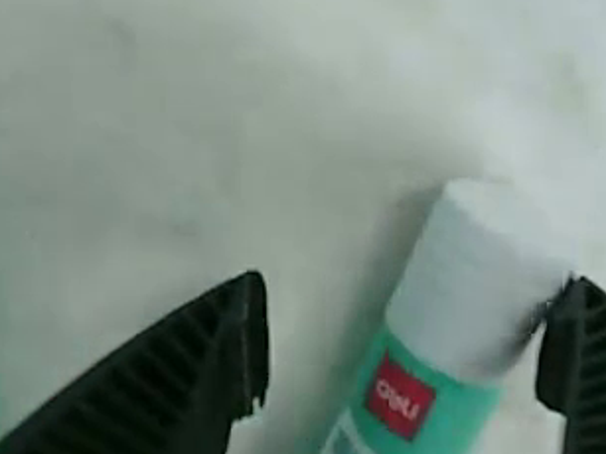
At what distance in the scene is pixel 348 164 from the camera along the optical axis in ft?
0.472

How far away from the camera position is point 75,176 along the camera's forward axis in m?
0.148

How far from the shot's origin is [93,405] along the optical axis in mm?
102

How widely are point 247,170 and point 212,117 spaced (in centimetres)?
1.1

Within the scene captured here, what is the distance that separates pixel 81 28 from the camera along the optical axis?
13.9 centimetres

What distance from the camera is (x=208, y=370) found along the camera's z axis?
0.111 metres

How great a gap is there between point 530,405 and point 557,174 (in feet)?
0.141

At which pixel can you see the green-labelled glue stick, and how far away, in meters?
(423, 397), 0.137 meters

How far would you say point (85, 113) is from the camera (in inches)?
5.67

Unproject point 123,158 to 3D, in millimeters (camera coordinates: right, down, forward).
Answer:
(-30, -11, 146)

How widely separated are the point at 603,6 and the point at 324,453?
84 mm

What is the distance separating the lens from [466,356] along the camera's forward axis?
0.134m

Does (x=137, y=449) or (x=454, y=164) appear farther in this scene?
(x=454, y=164)

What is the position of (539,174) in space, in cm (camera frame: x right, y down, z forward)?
(3.8, -0.8, 14.2)

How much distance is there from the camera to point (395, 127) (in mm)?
141

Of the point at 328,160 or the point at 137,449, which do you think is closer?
the point at 137,449

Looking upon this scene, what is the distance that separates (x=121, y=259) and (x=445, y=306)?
0.056 meters
